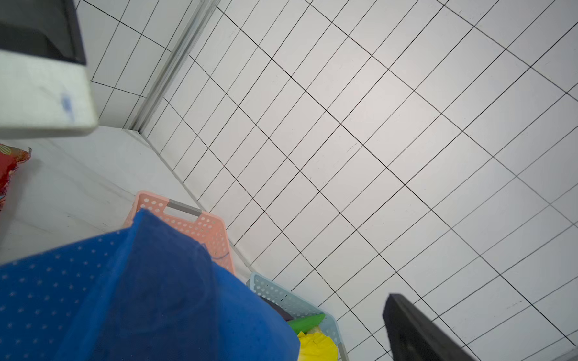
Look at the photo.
- Could you check which is nearer to the camera, the spot at x=531, y=99 or the spot at x=378, y=309?
- the spot at x=531, y=99
- At what distance from the camera does the spot at x=150, y=123 appear? No need to be exact.
- ~753 millimetres
- How much distance separates the camera from the spot at x=202, y=16? No need to be exact.
- ~655 millimetres
- What depth does the camera see the spot at x=296, y=231 at? No need to be exact.
- ~634 millimetres
- From where this photo was taken, how far away is the spot at x=295, y=265? No need to be exact.
- ~642 millimetres
- Is the gap between the camera and the spot at x=201, y=147 smaller than 500 millimetres?
- no
